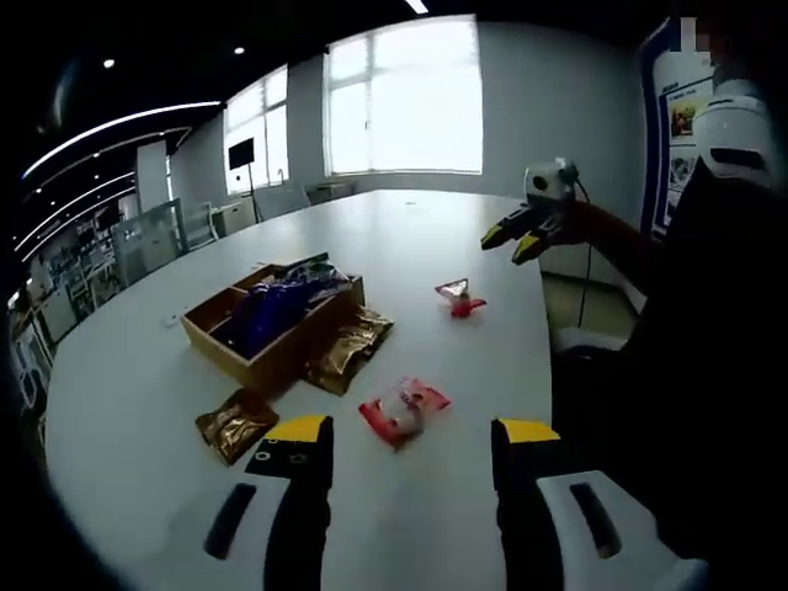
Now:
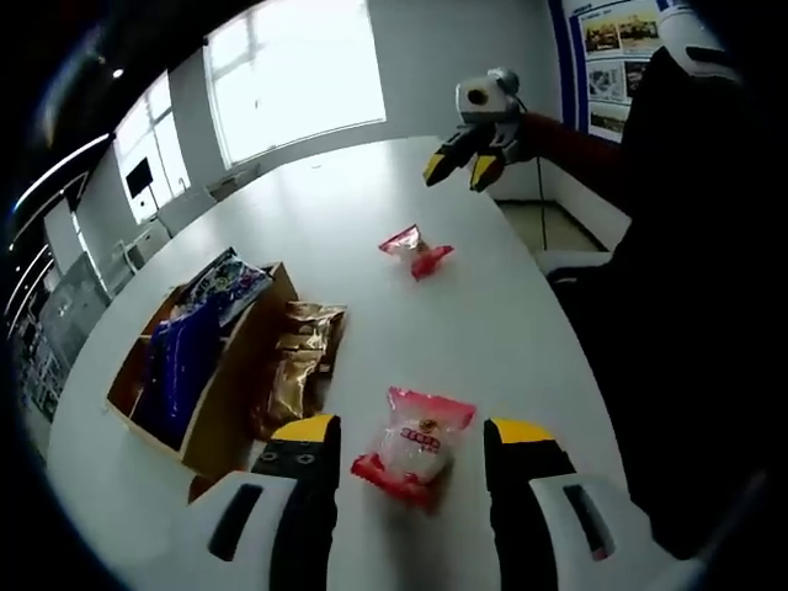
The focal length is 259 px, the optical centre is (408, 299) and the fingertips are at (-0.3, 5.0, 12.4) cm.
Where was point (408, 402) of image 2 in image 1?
[411, 383]
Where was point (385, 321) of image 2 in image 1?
[420, 338]
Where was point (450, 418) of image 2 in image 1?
[432, 400]
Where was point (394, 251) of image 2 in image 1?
[444, 294]
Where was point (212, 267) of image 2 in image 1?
[309, 261]
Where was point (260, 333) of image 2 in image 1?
[331, 316]
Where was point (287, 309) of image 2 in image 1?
[355, 309]
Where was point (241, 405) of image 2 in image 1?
[299, 356]
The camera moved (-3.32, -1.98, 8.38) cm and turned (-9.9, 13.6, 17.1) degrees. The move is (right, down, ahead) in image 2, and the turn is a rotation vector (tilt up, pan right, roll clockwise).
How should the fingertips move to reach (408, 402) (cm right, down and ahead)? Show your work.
Same point in image 1: (411, 383)
Lens distortion: small
Without the rotation = (411, 383) rotated by (9.9, -13.6, -17.1) degrees = (368, 342)
Parallax in y = 342 − 402 = -60 px
Pixels from centre = 342 − 299 = 43 px
Depth = (focal length × move down − pixels from centre × move ahead) ÷ parallax = (259 × (-1.98) − 43 × 8.38) ÷ (-60) = (-512.82 − 360.34) ÷ (-60) = -873.16 ÷ (-60) = 14.6 cm
Right of the camera ≈ 0.0 cm
Down from the camera ≈ 6.1 cm
Offset = (right, down, depth) − fingertips = (0.0, 6.1, 14.6) − (-0.3, 5.0, 12.4) = (0.3, 1.1, 2.2) cm
Would closing now pinch that exact spot? no
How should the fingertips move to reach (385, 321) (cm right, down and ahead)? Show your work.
Same point in image 1: (420, 338)
Lens distortion: small
Without the rotation = (420, 338) rotated by (9.9, -13.6, -17.1) degrees = (363, 298)
Parallax in y = 298 − 321 = -23 px
Pixels from centre = 298 − 299 = -1 px
Depth = (focal length × move down − pixels from centre × move ahead) ÷ parallax = (259 × (-1.98) − (-1) × 8.38) ÷ (-23) = (-512.82 − (-8.38)) ÷ (-23) = -504.44 ÷ (-23) = 21.9 cm
Right of the camera = (x − centre x) × depth ÷ focal length = (385 − 408) × 21.9 ÷ 259 = -1.9 cm
Down from the camera = (y − centre y) × depth ÷ focal length = (321 − 299) × 21.9 ÷ 259 = 1.9 cm
Offset = (right, down, depth) − fingertips = (-1.9, 1.9, 21.9) − (-0.3, 5.0, 12.4) = (-1.6, -3.1, 9.5) cm
Would closing now pinch that exact spot? no
